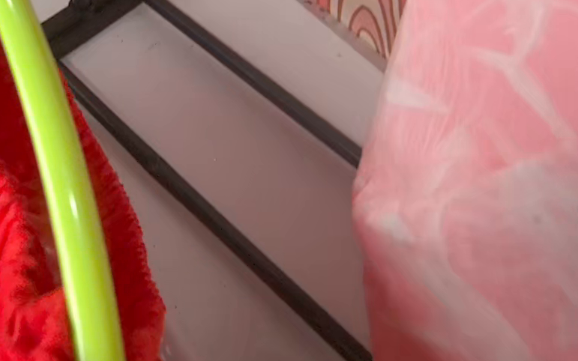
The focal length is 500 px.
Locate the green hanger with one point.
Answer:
(40, 82)

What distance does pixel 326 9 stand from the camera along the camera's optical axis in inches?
29.30

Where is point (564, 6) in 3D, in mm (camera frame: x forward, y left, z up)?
(270, -110, 71)

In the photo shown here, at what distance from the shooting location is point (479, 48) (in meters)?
0.277

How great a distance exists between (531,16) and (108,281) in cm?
24.7

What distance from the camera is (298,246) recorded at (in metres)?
0.533

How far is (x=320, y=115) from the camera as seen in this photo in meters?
0.628

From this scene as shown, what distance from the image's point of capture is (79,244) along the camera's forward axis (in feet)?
0.265

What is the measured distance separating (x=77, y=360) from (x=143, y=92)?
53.0 cm

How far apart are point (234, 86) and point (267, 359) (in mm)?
294

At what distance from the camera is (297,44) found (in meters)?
0.678

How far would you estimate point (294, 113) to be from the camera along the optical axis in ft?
1.948

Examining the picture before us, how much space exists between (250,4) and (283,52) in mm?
87

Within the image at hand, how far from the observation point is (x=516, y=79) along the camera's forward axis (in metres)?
0.269

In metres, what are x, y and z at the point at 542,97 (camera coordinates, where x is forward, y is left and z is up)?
(0.262, -0.099, 0.034)

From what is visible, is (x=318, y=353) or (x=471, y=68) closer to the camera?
(x=471, y=68)
